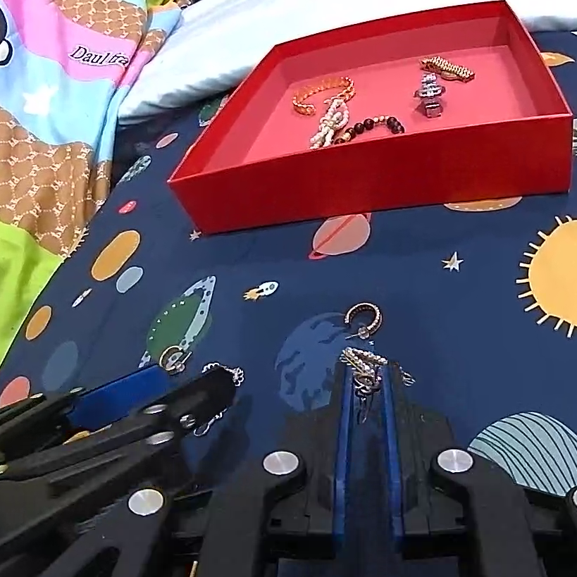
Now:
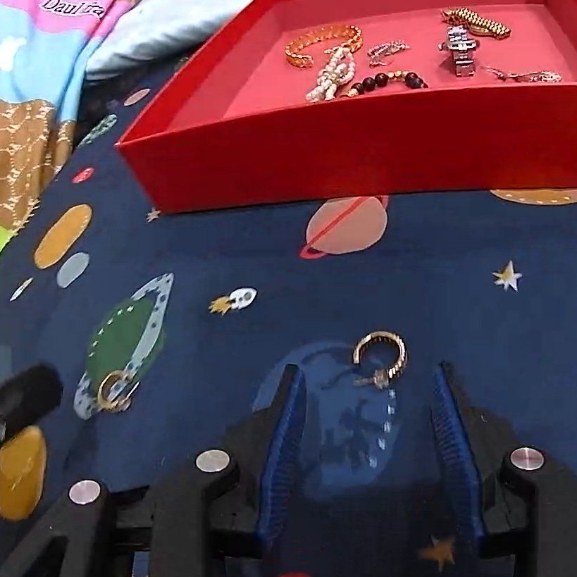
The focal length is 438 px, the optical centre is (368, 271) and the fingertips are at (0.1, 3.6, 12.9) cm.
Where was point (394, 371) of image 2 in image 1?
[372, 326]
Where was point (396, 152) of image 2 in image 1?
[377, 180]
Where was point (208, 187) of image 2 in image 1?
[238, 212]
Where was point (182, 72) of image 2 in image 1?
[211, 124]
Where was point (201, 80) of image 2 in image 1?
[226, 130]
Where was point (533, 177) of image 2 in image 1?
[478, 191]
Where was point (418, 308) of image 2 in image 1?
[390, 288]
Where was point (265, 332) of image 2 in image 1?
[285, 310]
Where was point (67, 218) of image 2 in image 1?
[118, 241]
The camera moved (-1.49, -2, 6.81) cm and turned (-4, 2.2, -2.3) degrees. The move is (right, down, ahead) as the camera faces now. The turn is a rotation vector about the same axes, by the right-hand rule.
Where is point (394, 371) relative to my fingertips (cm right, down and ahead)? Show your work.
In image 1: (372, 326)
Lens distortion: small
With the camera's turn undone = (372, 326) rotated by (4, -2.2, 2.3) degrees = (354, 295)
Disparity in y = 295 − 371 = -76 px
Pixels from centre = 295 − 271 = 24 px
Depth = (focal length × move down − pixels from centre × move ahead) / disparity = (438 × (-2) − 24 × 6.81) / (-76) = (-876 − 163.44) / (-76) = -1039.44 / (-76) = 13.7 cm
Right of the camera = (x − centre x) × depth / focal length = (394 − 368) × 13.7 / 438 = 0.8 cm
Down from the camera = (y − centre y) × depth / focal length = (371 − 271) × 13.7 / 438 = 3.1 cm
Offset = (right, down, depth) − fingertips = (0.8, 3.1, 13.7) − (0.1, 3.6, 12.9) = (0.7, -0.5, 0.8) cm
If I closed now, would that point be between the fingertips? maybe
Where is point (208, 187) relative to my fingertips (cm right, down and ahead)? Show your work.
In image 1: (238, 212)
Lens distortion: too large to triangulate
Estimated depth ≈ 19.3 cm
Right of the camera ≈ -7.5 cm
Down from the camera ≈ -4.0 cm
Offset = (right, down, depth) − fingertips = (-7.5, -4.0, 19.3) − (0.1, 3.6, 12.9) = (-7.6, -7.6, 6.4) cm
If I closed now, would that point be between the fingertips? no
